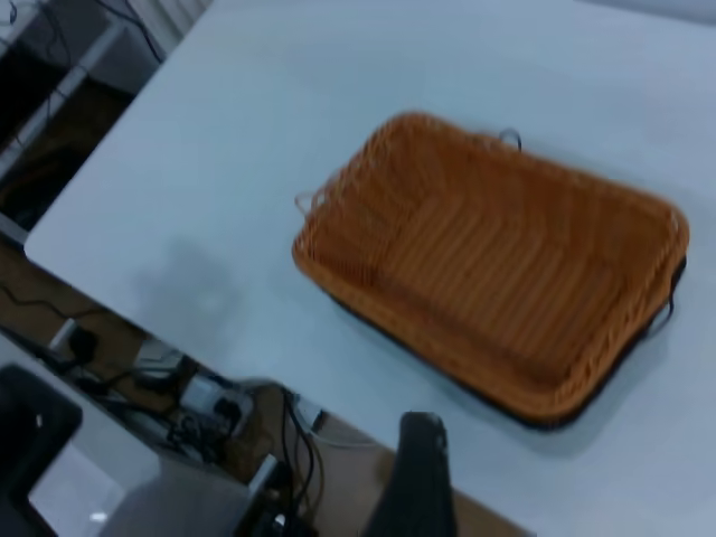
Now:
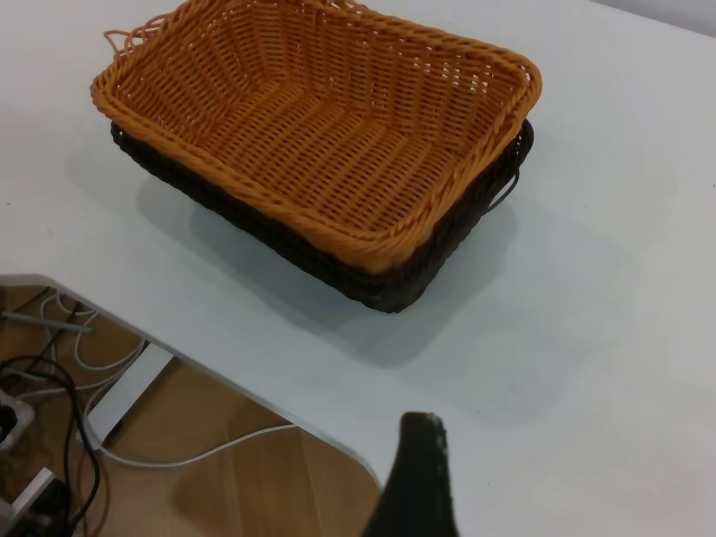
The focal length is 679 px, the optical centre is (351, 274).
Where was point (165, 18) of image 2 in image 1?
[340, 172]
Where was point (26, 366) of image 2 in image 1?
hidden
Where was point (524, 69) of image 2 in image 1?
[672, 219]
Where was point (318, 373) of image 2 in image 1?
[498, 472]
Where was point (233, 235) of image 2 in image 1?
hidden
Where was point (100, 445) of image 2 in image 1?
[309, 430]
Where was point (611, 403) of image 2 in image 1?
out of view
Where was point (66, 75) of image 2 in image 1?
[261, 192]
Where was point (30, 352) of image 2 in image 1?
hidden
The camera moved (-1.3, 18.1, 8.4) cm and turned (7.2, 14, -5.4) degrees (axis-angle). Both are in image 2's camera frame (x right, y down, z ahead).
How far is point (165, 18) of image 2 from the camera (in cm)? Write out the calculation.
Same point in image 1: (340, 172)
Lens distortion: small
Without the rotation = (340, 172) rotated by (-7.2, -14, 5.4) degrees = (177, 248)
Parallax in y = 248 − 18 = 230 px
Pixels from centre = 248 − 274 = -26 px
Depth = (focal length × move down − pixels from centre × move ahead) / parallax = (679 × 18.1 − (-26) × 8.4) / 230 = (12289.9 − (-218.4)) / 230 = 12508.3 / 230 = 54.4 cm
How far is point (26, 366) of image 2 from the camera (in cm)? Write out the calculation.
Same point in image 1: hidden, so can't triangulate
Depth ≈ 144.7 cm
